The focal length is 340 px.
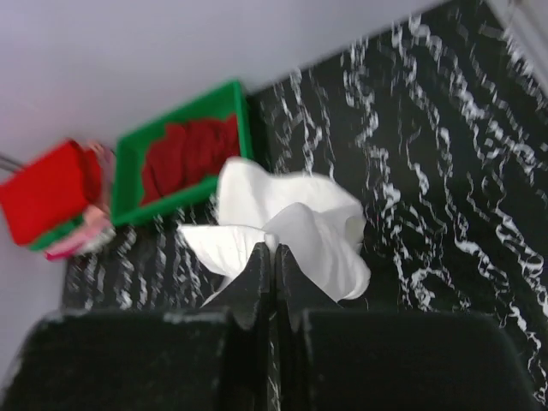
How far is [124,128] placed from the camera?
84.2 centimetres

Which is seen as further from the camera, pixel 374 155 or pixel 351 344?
pixel 374 155

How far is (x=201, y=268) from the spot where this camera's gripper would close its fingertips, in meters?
0.563

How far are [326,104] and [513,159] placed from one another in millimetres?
342

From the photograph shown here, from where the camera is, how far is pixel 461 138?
21.15 inches

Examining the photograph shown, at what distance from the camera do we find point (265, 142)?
2.349 feet

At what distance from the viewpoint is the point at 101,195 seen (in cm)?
80.2

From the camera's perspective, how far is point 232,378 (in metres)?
0.044

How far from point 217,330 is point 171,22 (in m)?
0.696

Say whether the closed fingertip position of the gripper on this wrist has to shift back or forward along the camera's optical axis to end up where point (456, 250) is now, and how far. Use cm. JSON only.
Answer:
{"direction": "forward", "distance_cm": 33.8}

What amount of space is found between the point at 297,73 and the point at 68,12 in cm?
43.9

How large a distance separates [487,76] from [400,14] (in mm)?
223

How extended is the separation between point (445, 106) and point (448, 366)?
62.8 cm

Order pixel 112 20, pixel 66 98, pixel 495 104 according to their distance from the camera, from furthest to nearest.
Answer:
pixel 66 98
pixel 112 20
pixel 495 104

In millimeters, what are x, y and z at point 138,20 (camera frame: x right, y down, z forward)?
(-249, -336, 593)

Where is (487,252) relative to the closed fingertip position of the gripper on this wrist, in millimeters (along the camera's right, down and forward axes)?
(299, 41, 320)

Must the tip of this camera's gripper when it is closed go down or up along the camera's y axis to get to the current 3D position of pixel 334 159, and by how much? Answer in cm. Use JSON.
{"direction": "up", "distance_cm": 11.2}

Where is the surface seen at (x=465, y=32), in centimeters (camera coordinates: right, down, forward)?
(33.8, -31.8, 59.5)

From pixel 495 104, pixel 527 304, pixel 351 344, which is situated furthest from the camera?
pixel 495 104

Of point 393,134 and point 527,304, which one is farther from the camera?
point 393,134

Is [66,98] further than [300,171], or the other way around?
[66,98]

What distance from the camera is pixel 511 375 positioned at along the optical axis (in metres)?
0.031

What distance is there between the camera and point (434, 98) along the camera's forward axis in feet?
1.899

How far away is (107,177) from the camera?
83.9 cm

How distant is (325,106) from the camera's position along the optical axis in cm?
67.7

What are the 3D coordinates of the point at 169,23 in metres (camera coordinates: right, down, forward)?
(-0.198, -0.339, 0.606)

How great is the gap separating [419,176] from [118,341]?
574 mm
